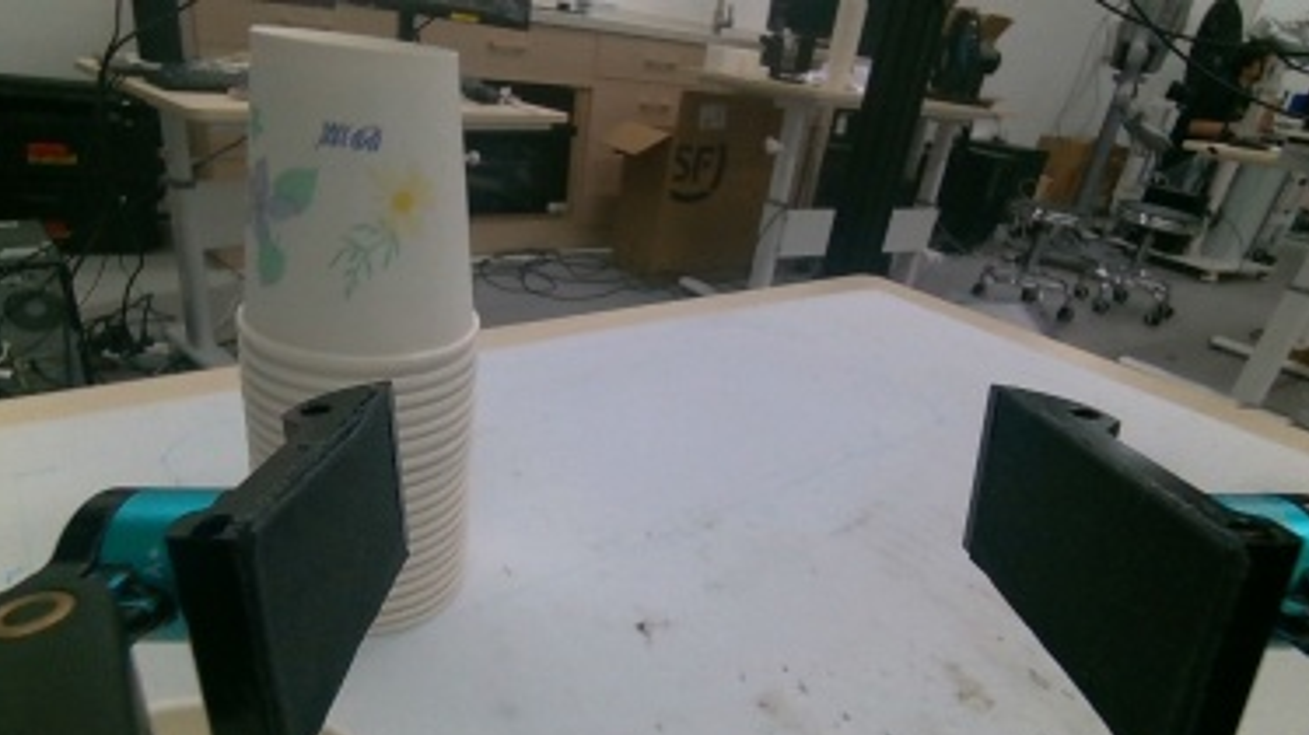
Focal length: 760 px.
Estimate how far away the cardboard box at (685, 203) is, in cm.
260.5
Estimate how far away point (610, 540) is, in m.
0.319
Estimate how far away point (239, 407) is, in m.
0.379
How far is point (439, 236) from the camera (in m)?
0.209
